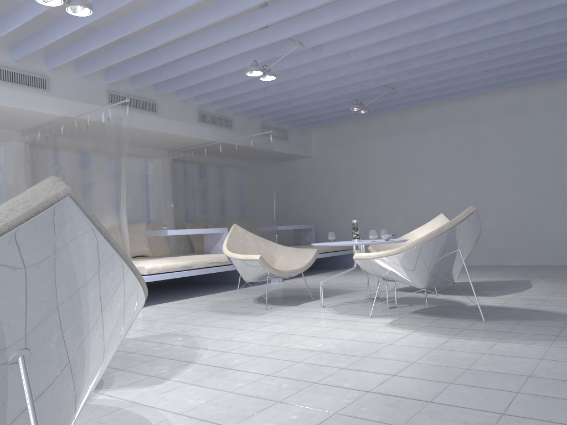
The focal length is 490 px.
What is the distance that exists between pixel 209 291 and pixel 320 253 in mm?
2252

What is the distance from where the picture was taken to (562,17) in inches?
175

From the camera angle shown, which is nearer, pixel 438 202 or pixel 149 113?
pixel 149 113

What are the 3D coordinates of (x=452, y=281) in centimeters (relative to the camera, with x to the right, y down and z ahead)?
(120, 49, 350)

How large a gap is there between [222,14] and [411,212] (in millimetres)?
4940

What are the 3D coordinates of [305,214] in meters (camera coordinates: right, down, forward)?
(0.42, 0.05, 9.17)

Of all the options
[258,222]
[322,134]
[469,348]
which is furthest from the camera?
[322,134]

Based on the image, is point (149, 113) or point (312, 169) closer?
point (149, 113)

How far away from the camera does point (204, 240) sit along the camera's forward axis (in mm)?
6966

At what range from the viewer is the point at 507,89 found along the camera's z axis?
23.3 feet

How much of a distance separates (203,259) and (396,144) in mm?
4232

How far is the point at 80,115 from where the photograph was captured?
16.7 ft

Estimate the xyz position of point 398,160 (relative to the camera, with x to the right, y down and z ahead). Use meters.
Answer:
(1.89, -0.85, 8.08)

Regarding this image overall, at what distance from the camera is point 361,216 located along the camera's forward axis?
8.49 meters

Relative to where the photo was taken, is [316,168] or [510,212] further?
[316,168]

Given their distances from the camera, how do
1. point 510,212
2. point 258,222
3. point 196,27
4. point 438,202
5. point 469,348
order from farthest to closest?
point 438,202
point 510,212
point 258,222
point 196,27
point 469,348

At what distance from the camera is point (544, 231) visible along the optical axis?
682 centimetres

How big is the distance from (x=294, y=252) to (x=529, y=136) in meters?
4.20

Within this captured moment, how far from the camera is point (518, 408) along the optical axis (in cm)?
169

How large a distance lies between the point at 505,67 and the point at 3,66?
18.4 feet

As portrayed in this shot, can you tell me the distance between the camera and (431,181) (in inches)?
305

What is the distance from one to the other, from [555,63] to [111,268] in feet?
21.6

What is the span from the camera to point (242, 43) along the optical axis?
4.87m
